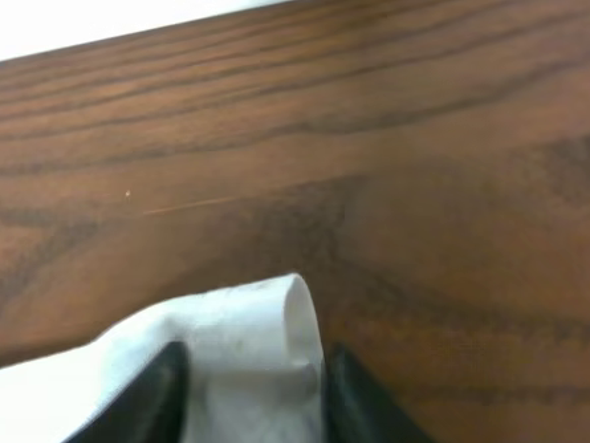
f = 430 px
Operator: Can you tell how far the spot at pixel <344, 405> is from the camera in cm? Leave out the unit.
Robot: 7.5
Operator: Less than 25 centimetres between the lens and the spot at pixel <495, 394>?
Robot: Yes
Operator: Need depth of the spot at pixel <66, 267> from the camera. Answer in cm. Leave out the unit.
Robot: 11.3
